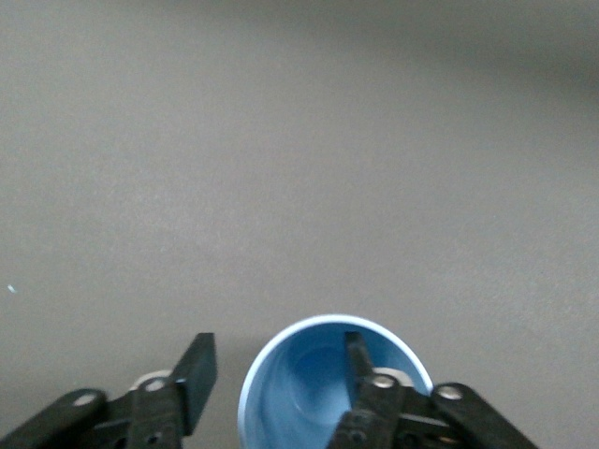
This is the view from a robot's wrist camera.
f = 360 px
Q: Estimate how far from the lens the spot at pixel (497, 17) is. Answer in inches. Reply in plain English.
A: 12.9in, roughly.
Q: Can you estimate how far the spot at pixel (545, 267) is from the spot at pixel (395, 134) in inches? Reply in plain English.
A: I'd say 5.9in.
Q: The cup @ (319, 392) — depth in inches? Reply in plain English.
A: The depth is 9.0in.
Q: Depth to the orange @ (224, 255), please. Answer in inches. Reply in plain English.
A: The camera can't see the orange from here.
